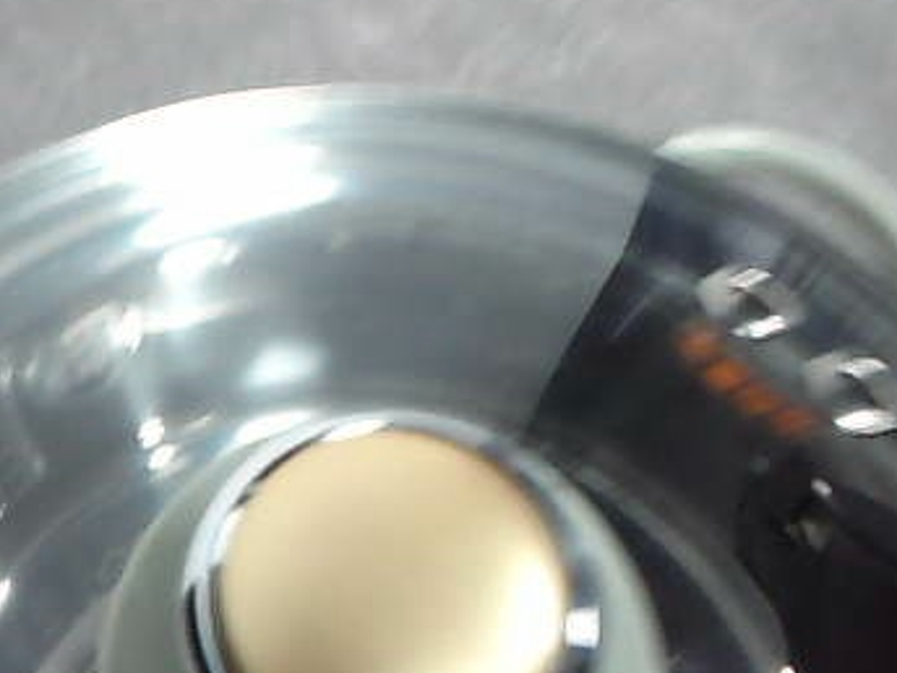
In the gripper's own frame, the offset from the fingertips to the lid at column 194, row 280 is 0.033 metres to the left, 0.021 metres down and 0.118 metres forward.
